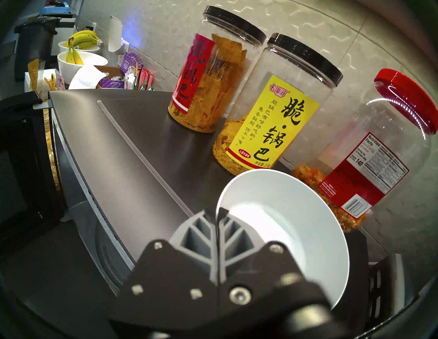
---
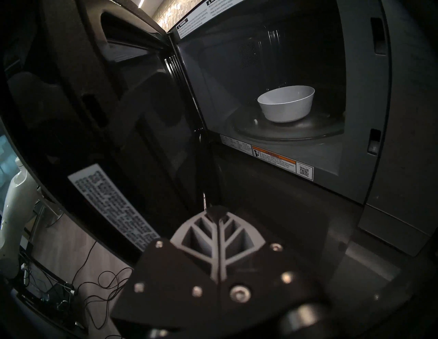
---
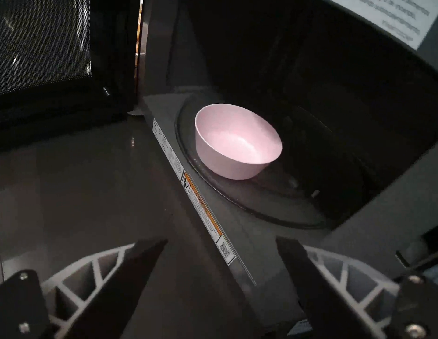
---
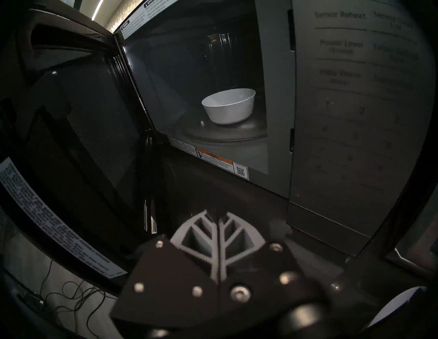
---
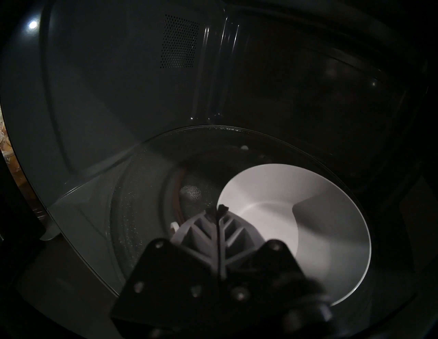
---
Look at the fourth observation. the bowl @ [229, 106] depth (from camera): 31.2 cm
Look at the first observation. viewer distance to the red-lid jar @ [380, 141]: 16.4 cm
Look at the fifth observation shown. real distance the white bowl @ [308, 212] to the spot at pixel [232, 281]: 15.2 cm
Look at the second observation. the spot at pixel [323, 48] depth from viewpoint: 39.5 cm
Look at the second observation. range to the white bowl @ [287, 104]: 29.6 cm
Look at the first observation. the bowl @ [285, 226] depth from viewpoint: 17.8 cm
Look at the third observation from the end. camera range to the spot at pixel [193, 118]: 36.9 cm
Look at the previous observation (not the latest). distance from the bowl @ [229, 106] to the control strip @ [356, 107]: 24.8 cm
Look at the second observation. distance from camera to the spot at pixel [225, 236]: 8.8 cm
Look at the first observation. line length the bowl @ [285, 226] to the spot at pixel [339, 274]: 6.9 cm
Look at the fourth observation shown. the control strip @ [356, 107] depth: 8.5 cm
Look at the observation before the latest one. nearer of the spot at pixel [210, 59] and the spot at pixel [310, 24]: The spot at pixel [310, 24]
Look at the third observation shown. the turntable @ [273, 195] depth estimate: 30.5 cm
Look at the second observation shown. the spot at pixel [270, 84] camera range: 54.5 cm
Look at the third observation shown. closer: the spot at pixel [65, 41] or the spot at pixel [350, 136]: The spot at pixel [65, 41]
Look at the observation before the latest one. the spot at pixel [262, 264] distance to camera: 6.1 cm
